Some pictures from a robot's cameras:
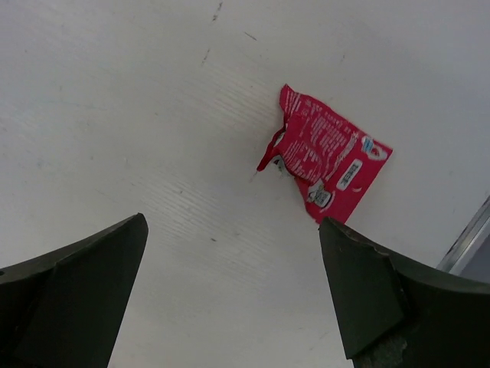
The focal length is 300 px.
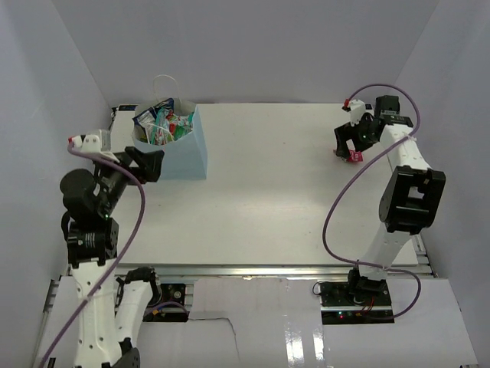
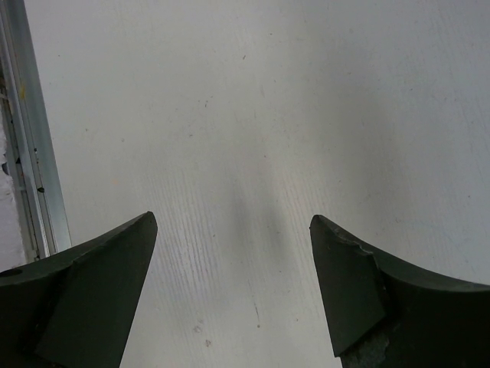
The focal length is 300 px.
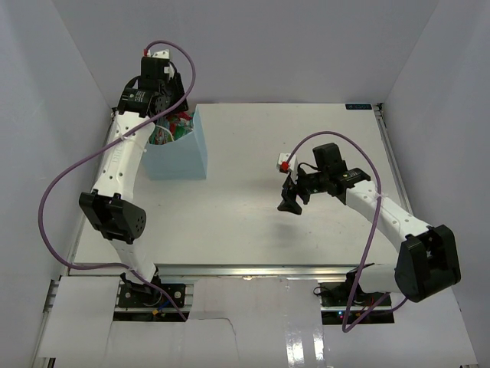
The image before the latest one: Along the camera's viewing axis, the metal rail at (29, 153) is 29.9 centimetres out.
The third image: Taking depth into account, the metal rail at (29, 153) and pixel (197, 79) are 18.6 centimetres apart.
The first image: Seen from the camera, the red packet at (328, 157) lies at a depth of 23.8 centimetres.
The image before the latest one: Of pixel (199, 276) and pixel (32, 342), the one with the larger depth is pixel (199, 276).
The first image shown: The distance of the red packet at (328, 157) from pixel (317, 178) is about 2.1 centimetres.
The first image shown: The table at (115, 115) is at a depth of 24.6 centimetres.
